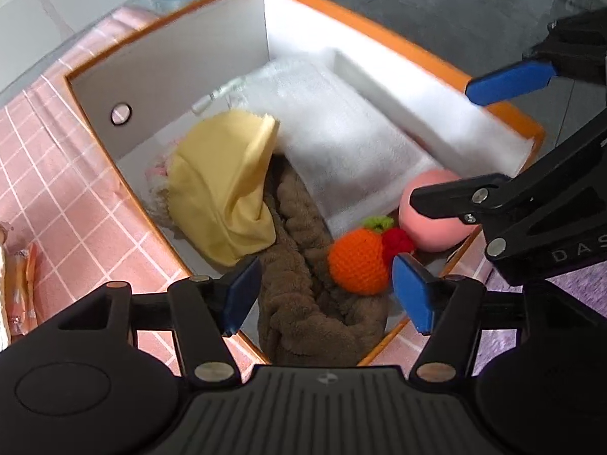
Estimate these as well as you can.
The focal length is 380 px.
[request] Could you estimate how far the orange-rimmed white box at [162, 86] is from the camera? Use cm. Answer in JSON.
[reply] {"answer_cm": 31.4}
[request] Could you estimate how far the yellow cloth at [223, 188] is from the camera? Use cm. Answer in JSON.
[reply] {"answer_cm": 22.9}
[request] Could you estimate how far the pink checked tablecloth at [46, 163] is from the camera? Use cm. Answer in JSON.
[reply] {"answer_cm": 31.4}
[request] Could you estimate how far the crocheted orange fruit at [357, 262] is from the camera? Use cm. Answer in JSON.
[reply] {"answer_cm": 22.3}
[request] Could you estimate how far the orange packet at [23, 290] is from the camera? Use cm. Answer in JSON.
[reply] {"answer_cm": 22.0}
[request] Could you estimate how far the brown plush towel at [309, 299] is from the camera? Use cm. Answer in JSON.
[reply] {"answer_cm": 21.8}
